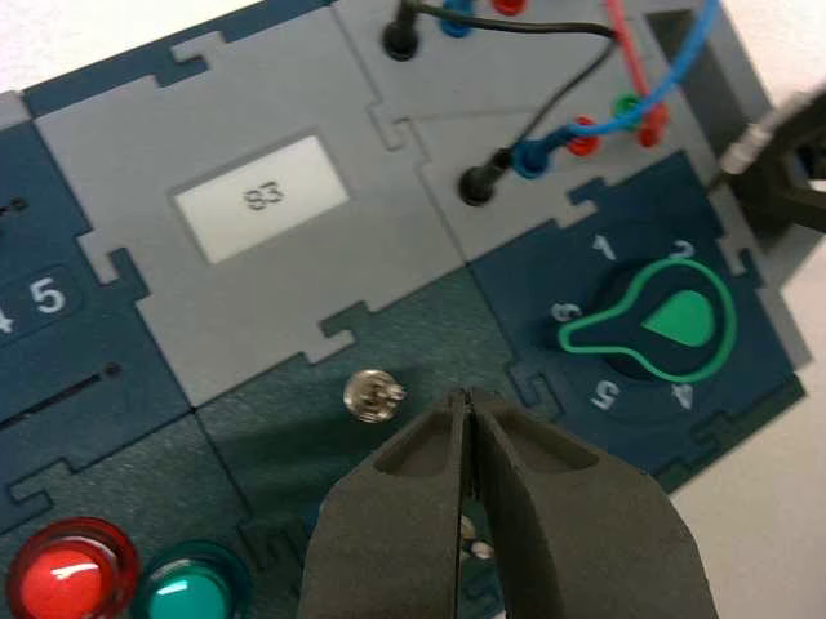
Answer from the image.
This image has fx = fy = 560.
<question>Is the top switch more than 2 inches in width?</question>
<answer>no</answer>
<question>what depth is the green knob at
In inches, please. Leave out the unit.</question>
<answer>7.2</answer>
